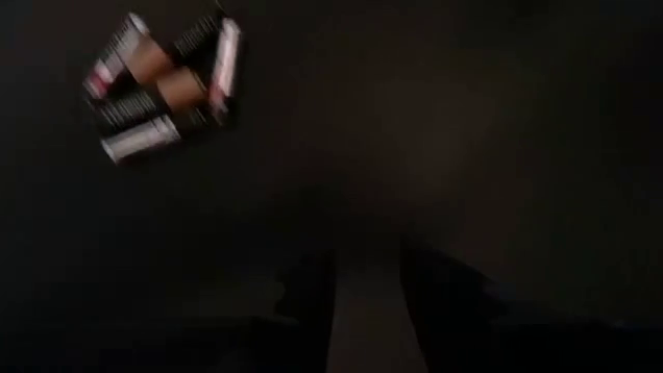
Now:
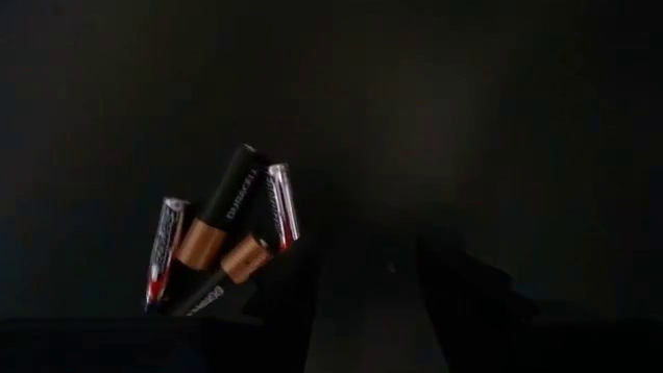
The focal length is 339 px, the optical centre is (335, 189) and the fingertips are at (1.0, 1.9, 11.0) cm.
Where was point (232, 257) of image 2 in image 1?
[171, 84]
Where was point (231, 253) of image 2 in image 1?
[170, 79]
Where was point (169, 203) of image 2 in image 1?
[132, 17]
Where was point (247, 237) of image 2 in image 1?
[185, 68]
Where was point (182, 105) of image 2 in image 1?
out of view
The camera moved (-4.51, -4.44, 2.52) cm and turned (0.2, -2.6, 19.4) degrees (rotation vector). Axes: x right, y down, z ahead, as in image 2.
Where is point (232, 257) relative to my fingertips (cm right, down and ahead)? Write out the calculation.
In image 1: (171, 84)
Lens distortion: small
Corrected for the turn = (171, 84) rotated by (-0.2, 2.6, -19.4) degrees = (165, 144)
Disparity in y = 144 - 257 = -113 px
Pixels from centre = 144 - 189 = -45 px
Depth = (focal length · move down - pixels from centre · move ahead) / disparity = (339 · (-4.44) - (-45) · 2.52) / (-113) = (-1505.16 - (-113.4)) / (-113) = -1391.76 / (-113) = 12.3 cm
Right of the camera = (x - centre x) · depth / focal length = (232 - 335) · 12.3 / 339 = -3.7 cm
Down from the camera = (y - centre y) · depth / focal length = (257 - 189) · 12.3 / 339 = 2.5 cm
From the fingertips = (right, down, depth) - fingertips = (-3.7, 2.5, 12.3) - (1.0, 1.9, 11.0) = (-4.7, 0.6, 1.3) cm
Between the fingers? maybe
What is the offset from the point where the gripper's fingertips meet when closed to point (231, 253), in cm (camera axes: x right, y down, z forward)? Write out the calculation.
In image 1: (170, 79)
Lens distortion: small
Corrected for the turn = (170, 79) rotated by (-0.2, 2.6, -19.4) degrees = (162, 140)
Disparity in y = 140 - 253 = -113 px
Pixels from centre = 140 - 189 = -49 px
Depth = (focal length · move down - pixels from centre · move ahead) / disparity = (339 · (-4.44) - (-49) · 2.52) / (-113) = (-1505.16 - (-123.48)) / (-113) = -1381.68 / (-113) = 12.2 cm
Right of the camera = (x - centre x) · depth / focal length = (231 - 335) · 12.2 / 339 = -3.7 cm
Down from the camera = (y - centre y) · depth / focal length = (253 - 189) · 12.2 / 339 = 2.3 cm
From the fingertips = (right, down, depth) - fingertips = (-3.7, 2.3, 12.2) - (1.0, 1.9, 11.0) = (-4.7, 0.4, 1.2) cm
Between the fingers? maybe
